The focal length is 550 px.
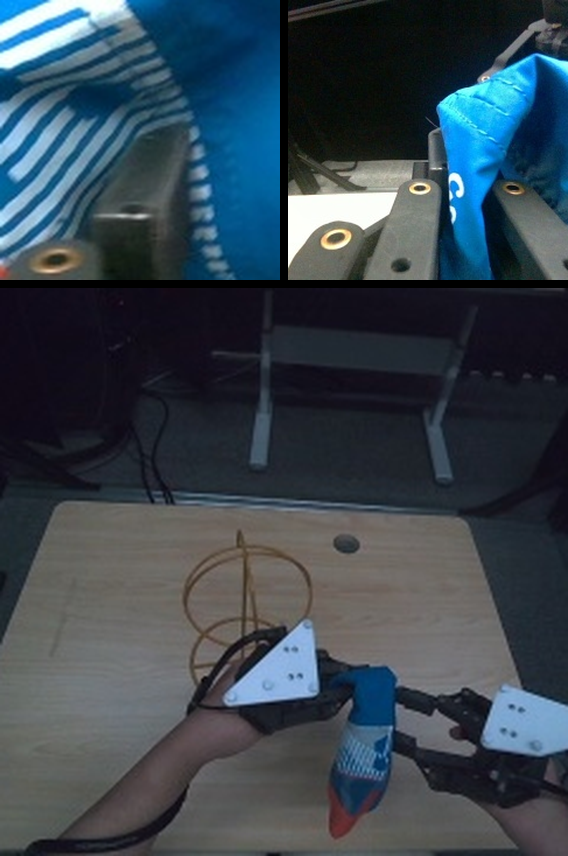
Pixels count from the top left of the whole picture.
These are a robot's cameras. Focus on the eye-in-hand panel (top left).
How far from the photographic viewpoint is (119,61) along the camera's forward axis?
9.9 centimetres

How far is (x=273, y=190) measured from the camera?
0.10 m

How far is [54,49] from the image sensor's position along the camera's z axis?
0.10 m

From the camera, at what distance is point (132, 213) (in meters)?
0.07

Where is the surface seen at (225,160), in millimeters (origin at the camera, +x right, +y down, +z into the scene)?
(17, 4, 106)

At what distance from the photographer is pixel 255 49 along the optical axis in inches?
3.96

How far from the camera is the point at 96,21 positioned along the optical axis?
9.4 cm

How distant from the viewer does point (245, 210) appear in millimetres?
106

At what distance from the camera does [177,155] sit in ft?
0.27

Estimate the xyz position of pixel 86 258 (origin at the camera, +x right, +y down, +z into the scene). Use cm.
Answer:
(-0.6, 1.4, 6.9)

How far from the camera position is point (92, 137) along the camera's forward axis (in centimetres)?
10.7
